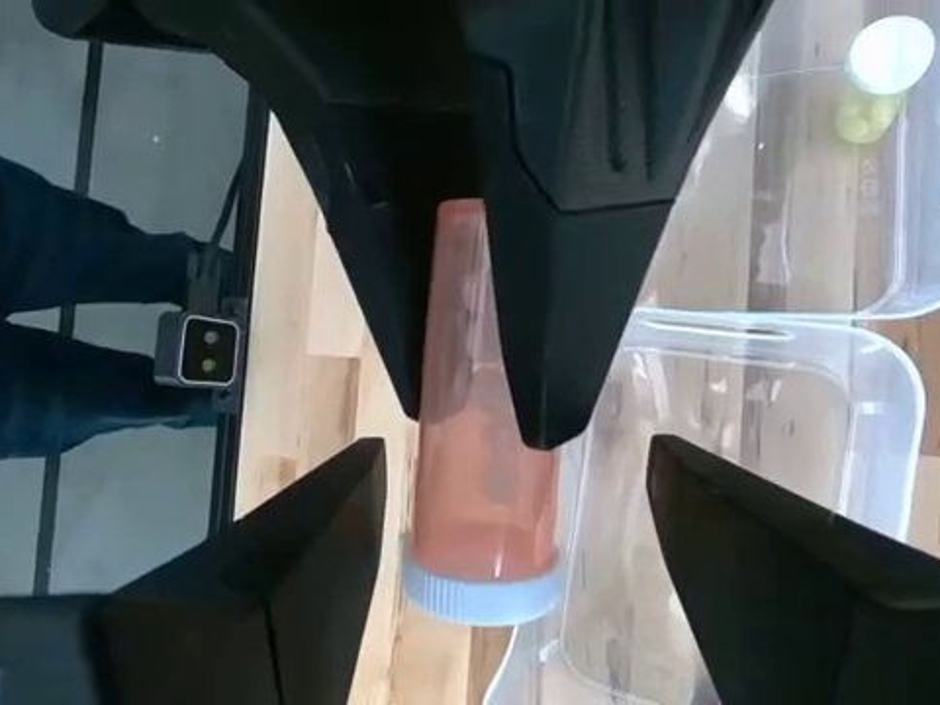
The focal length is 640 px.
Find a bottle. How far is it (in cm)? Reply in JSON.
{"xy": [480, 551], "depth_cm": 9.5}
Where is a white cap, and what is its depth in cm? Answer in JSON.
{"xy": [472, 604], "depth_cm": 9.5}
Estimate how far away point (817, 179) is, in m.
0.29
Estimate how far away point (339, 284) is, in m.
0.40
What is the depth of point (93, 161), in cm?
176.6
